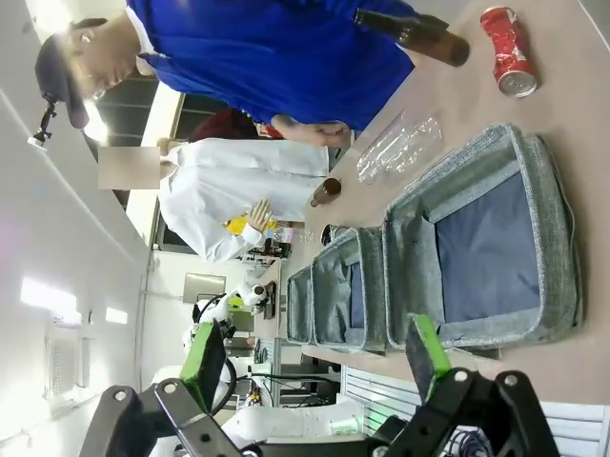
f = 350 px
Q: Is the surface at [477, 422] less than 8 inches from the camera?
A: yes
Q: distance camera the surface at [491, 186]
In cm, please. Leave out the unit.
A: 40
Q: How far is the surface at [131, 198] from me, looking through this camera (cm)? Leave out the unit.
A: 519
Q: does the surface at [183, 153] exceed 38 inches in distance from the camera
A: yes
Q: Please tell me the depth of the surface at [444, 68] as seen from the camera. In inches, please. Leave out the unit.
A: 21
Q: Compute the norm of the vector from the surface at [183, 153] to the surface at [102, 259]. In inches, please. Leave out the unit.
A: 110
